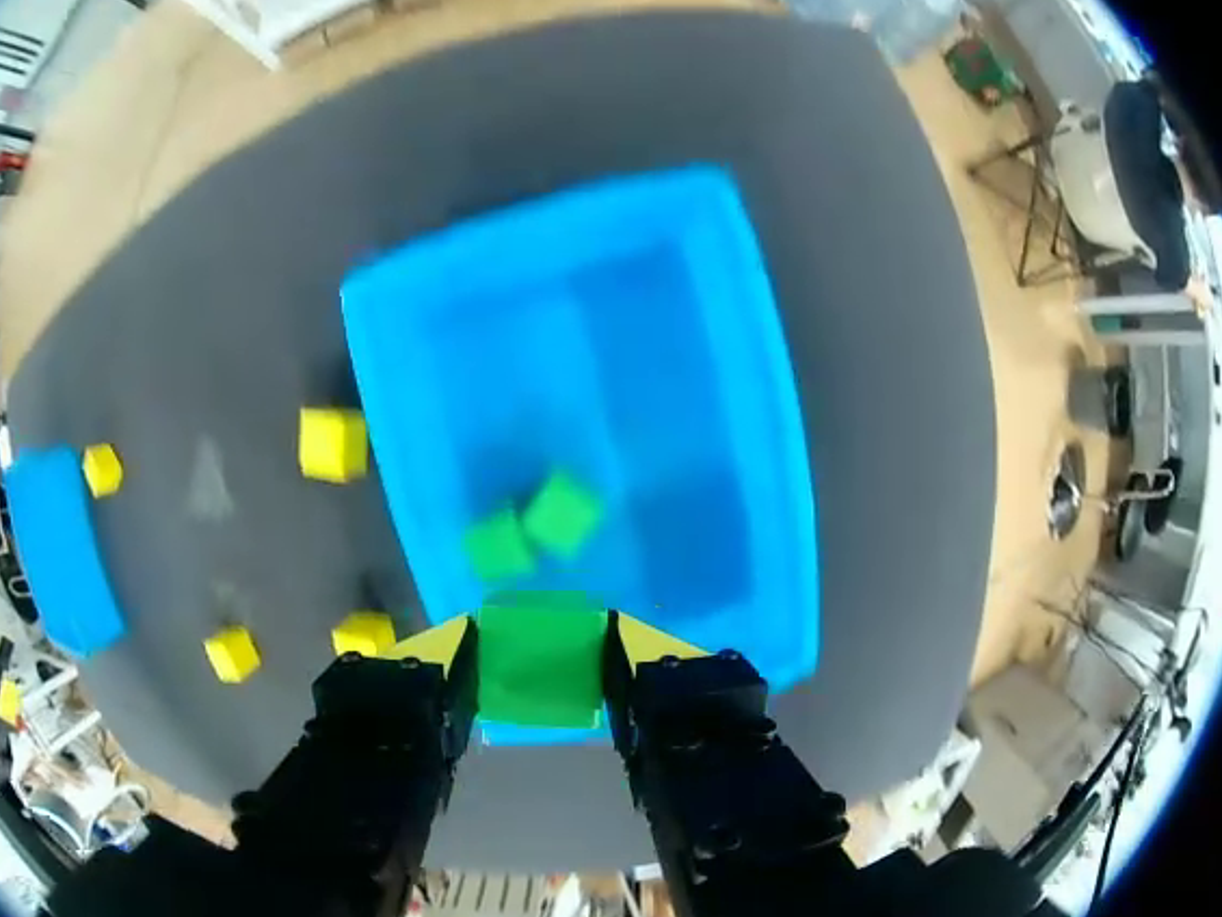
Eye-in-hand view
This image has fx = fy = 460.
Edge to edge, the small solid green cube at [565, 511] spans 31mm.
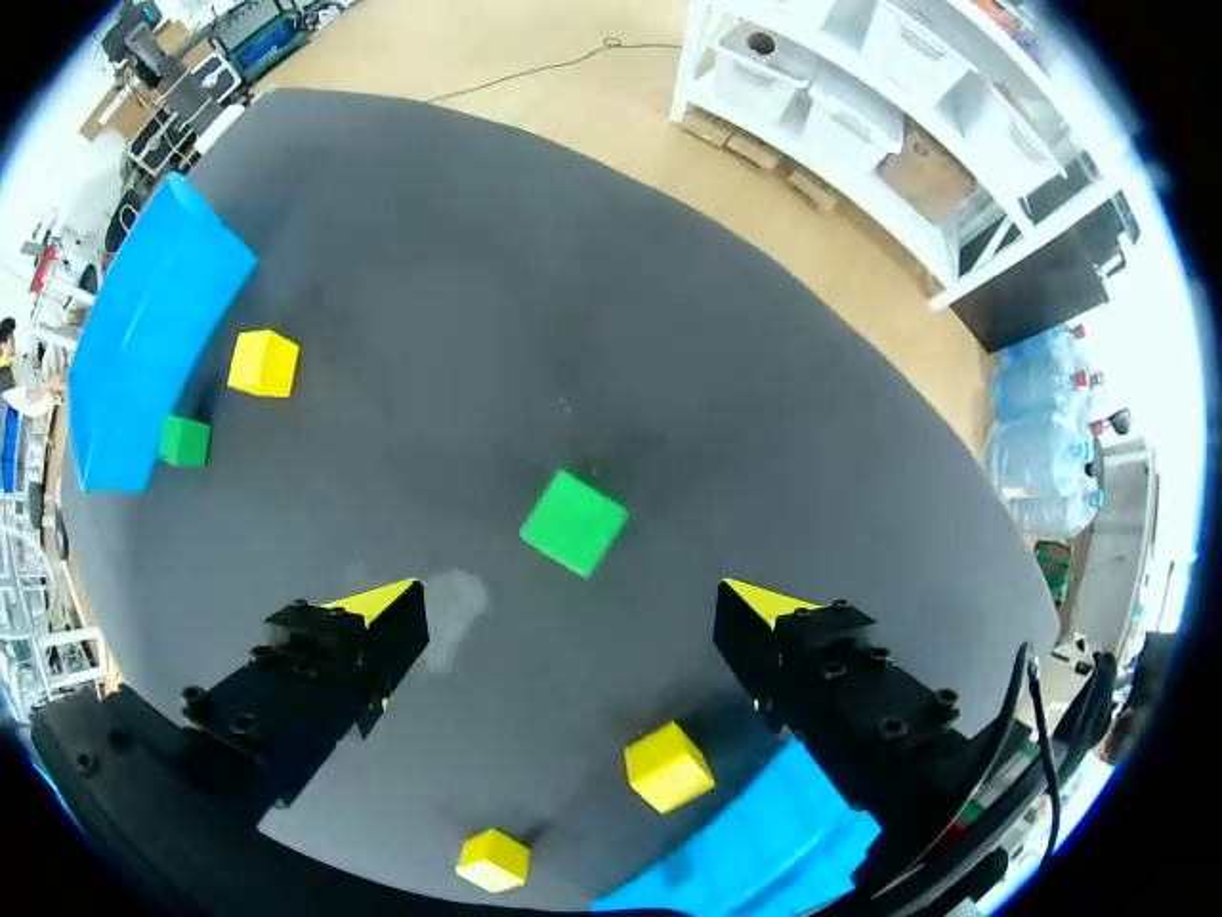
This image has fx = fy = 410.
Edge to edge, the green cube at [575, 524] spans 30mm.
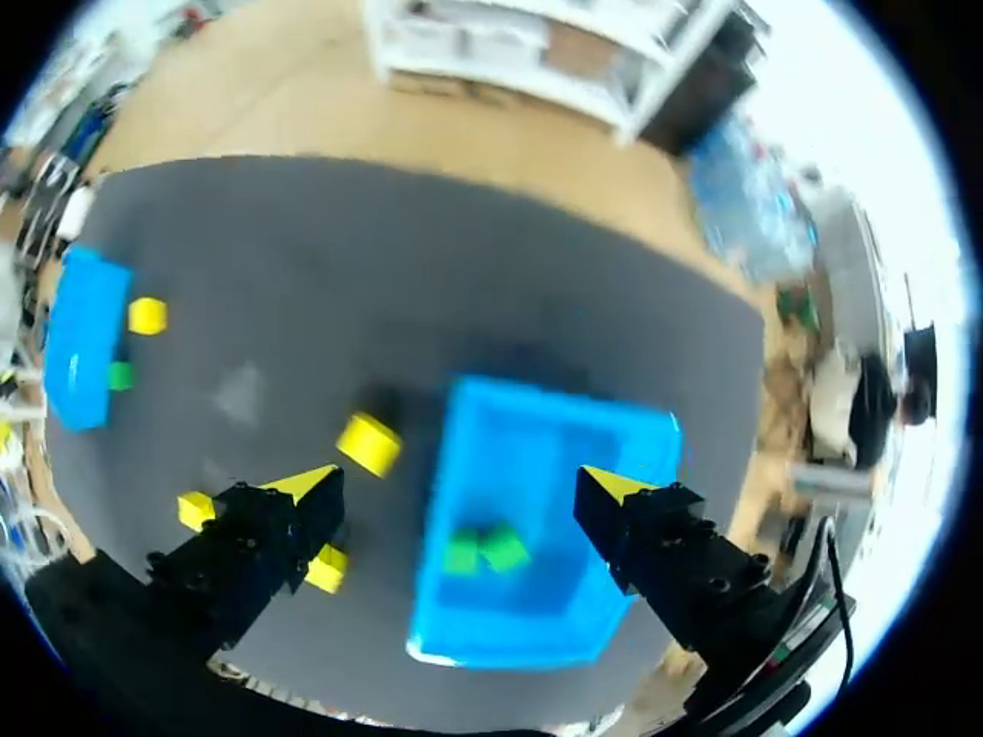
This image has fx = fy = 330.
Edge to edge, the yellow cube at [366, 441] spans 44mm.
